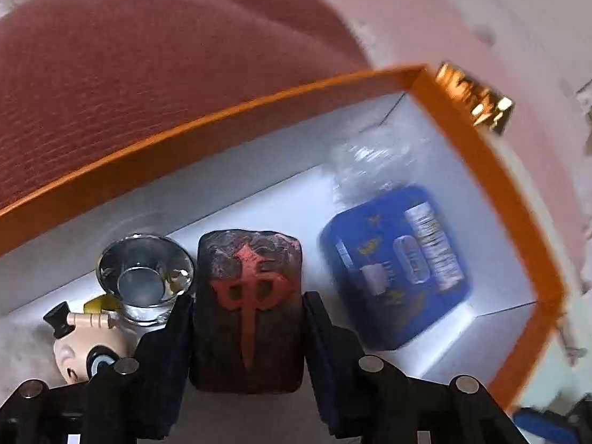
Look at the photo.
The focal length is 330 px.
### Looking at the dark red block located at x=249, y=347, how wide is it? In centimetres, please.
Approx. 3.4 cm

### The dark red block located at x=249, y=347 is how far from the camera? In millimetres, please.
Approx. 97 mm

